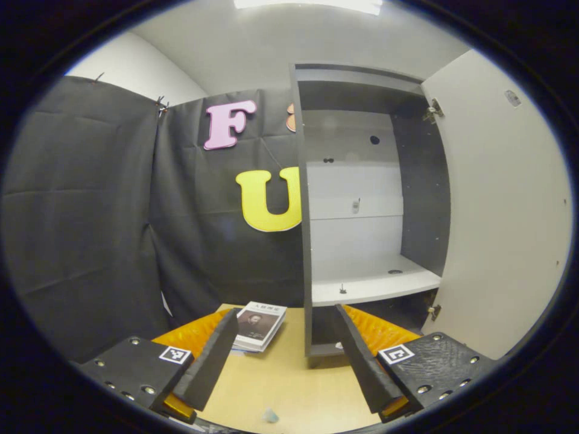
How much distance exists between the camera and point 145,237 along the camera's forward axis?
829mm

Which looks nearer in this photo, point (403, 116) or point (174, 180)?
point (403, 116)

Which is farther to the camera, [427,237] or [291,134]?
[291,134]

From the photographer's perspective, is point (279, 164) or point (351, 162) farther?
point (279, 164)

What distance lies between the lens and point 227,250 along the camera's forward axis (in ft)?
2.95

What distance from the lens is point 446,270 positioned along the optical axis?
36.4cm

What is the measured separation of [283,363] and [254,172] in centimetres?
94.5

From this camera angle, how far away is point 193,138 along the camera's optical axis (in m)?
0.92

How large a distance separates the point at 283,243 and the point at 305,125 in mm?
589

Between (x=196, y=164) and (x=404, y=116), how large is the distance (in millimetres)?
1009

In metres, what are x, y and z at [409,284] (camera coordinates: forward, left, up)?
(0.409, -0.318, -0.201)

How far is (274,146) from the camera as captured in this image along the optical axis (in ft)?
3.06

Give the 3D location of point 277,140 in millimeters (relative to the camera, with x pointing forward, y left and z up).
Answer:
(938, 63, 459)

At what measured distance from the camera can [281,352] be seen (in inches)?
21.93

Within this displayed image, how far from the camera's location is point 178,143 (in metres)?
0.92

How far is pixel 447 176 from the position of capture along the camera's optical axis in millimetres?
368

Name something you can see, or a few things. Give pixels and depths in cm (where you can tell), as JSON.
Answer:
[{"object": "cabinet", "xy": [424, 199], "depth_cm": 49.6}, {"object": "wooden table", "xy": [286, 386]}, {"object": "book", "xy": [260, 325], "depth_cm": 59.2}]

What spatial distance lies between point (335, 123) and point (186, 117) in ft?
2.95
